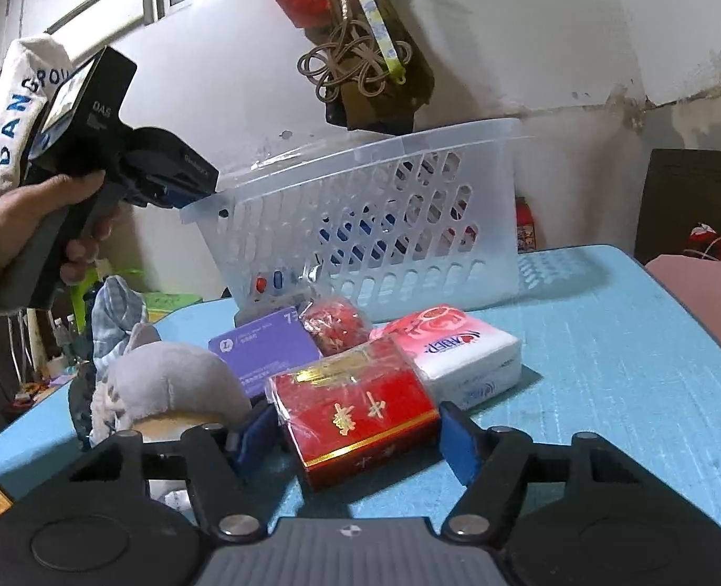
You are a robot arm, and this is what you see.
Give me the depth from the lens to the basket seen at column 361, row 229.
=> 27.4 cm.
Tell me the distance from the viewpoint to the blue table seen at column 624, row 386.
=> 15.0 cm.
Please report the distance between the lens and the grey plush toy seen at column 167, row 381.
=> 12.9 cm.
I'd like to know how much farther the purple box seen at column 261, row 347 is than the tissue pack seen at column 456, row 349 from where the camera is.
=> 3.2 cm.
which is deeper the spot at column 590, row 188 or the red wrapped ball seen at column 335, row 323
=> The spot at column 590, row 188.
